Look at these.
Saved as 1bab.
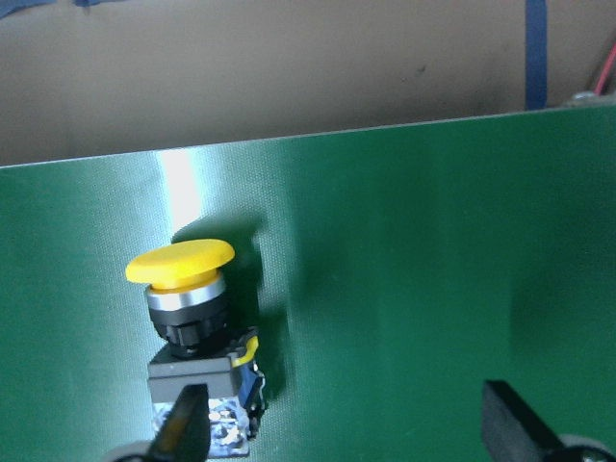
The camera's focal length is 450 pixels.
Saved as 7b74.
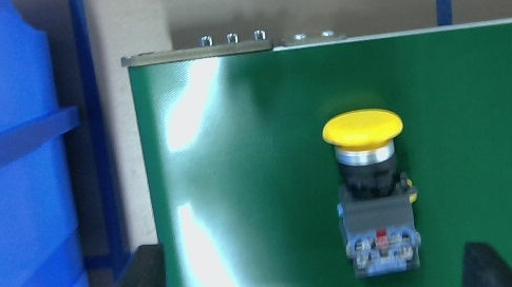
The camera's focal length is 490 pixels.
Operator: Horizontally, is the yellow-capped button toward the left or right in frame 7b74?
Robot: right
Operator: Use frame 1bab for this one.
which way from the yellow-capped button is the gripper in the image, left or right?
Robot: right
